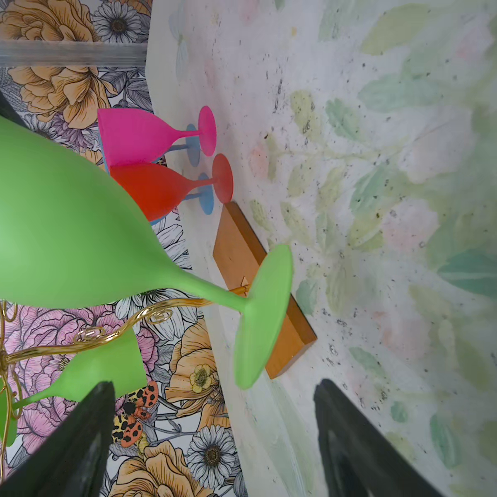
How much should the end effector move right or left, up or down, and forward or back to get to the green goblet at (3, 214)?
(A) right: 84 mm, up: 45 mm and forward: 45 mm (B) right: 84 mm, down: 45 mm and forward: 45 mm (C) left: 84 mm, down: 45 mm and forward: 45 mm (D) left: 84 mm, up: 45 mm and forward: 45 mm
D
